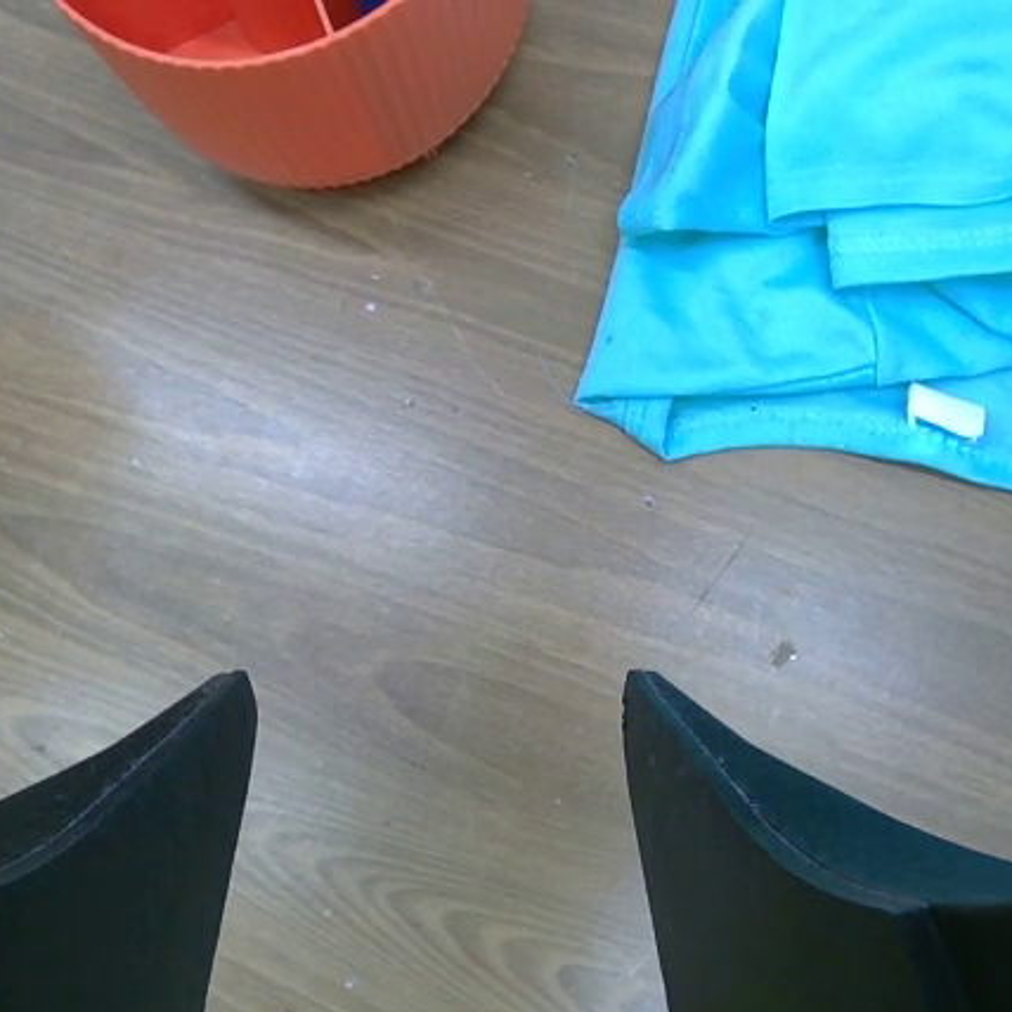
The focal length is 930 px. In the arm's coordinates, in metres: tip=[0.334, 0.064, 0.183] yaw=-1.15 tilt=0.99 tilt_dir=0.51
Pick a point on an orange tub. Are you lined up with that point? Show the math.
Orange tub: at (294, 93)
Where the gripper would land, going straight down: (525, 683)
Gap right in the picture ≈ -0.053 m
Gap up in the picture ≈ 0.165 m
Picture right, in the arm's axes = (cos(yaw), sin(yaw)) = (cos(-1.15), sin(-1.15)) = (0.408, -0.913)
Picture up, in the arm's axes = (-sin(yaw), cos(yaw)) = (0.913, 0.408)
Move = gap right · picture right + gap up · picture up = -0.053 · (0.408, -0.913) + 0.165 · (0.913, 0.408) = (0.129, 0.116) m
Goal = tip + move = (0.334, 0.064) + (0.129, 0.116) = (0.463, 0.180) m
Distance to move = √(0.129² + 0.116²) = 0.173 m
Lined up (within 0.02 m)? 0.173 ≥ 0.02, so no
